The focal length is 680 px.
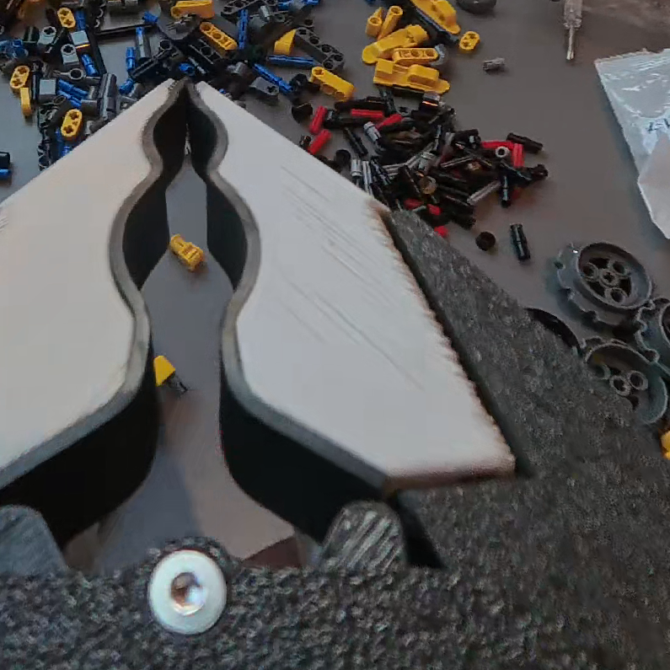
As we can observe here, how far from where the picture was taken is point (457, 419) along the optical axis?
3.08 inches

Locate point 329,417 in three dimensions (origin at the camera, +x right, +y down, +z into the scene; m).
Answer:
(-0.002, 0.007, 0.075)

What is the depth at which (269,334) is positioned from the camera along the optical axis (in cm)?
8.1

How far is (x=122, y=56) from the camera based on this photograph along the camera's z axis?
313 mm

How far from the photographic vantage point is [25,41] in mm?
294

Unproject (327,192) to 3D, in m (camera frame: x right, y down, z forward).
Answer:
(-0.002, -0.022, 0.102)

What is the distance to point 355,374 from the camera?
7.9cm

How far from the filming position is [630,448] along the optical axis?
3.11 inches

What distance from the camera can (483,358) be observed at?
84 mm

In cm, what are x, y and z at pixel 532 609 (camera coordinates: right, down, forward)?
(1.4, 2.0, 6.6)

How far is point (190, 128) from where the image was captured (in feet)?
0.397

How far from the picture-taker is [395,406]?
0.255 feet
